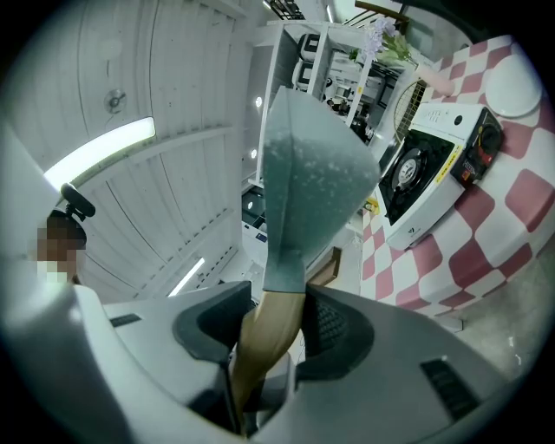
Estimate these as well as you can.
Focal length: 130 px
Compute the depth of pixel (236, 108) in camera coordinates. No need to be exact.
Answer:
The estimated depth of pixel (236, 108) from the camera is 1.8 m.
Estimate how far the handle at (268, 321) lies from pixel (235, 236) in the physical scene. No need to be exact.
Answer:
The distance from pixel (235, 236) to the handle at (268, 321) is 4.3 m.
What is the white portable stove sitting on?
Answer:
It is sitting on a table with a checkered cloth.
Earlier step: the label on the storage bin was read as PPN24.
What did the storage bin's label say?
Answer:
PPN24
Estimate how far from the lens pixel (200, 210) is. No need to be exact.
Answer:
Pixel (200, 210) has a depth from the camera of 2.4 m.
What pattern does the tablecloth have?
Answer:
Red and white checks
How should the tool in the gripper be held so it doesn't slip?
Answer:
Firmly by its wooden handle
